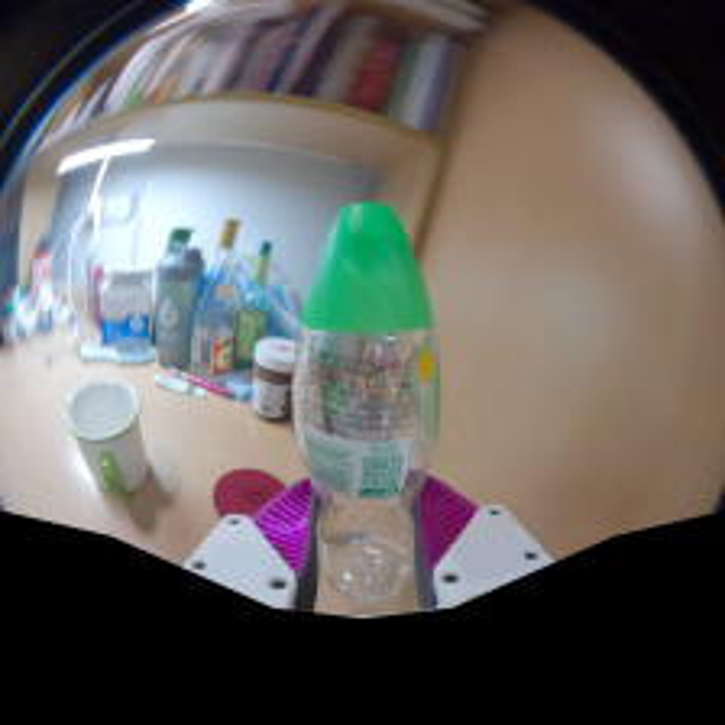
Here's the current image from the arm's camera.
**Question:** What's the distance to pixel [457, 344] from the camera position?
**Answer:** 0.27 metres

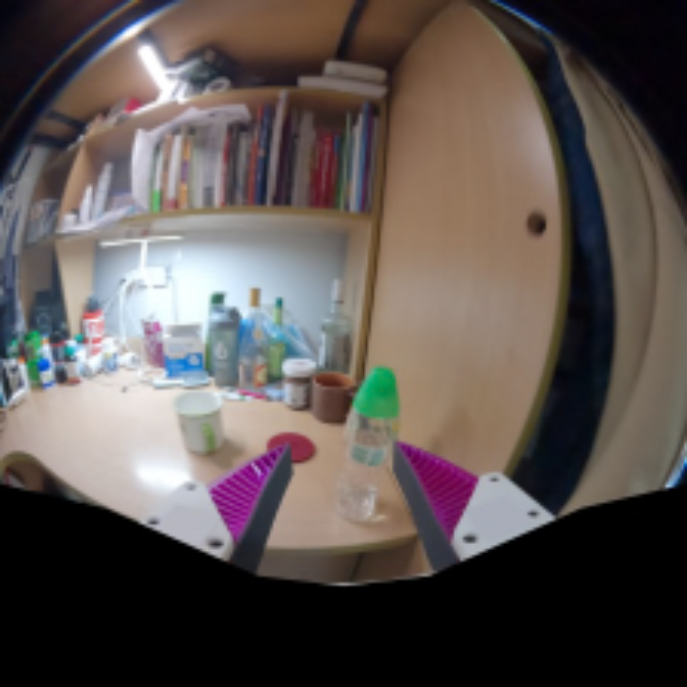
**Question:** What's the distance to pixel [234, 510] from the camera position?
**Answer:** 0.08 metres

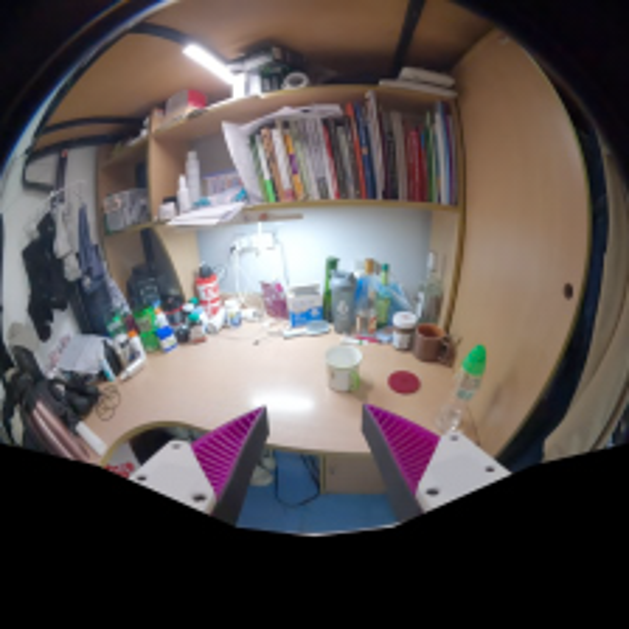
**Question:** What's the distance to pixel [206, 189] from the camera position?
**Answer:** 0.83 metres

